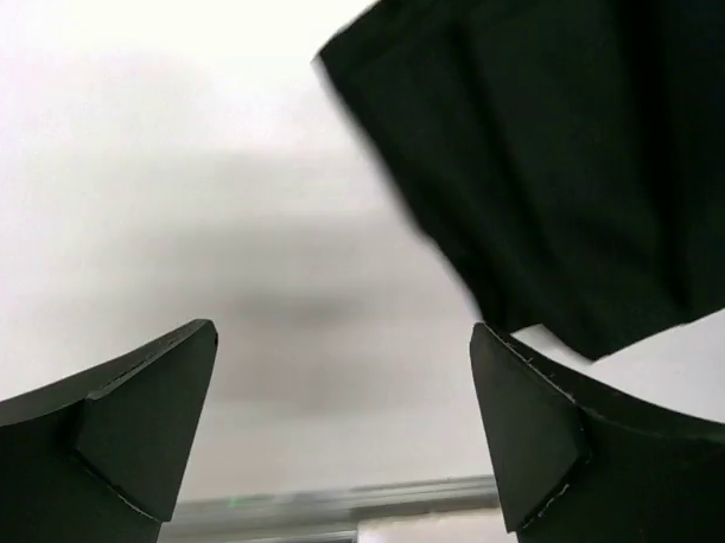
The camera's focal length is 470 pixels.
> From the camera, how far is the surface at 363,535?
About 343 mm.
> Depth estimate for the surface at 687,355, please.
About 319 mm.
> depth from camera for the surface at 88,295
About 257 mm.
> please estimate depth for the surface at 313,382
About 293 mm.
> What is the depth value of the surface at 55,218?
About 240 mm.
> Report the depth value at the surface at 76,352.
About 268 mm.
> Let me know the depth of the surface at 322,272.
About 268 mm.
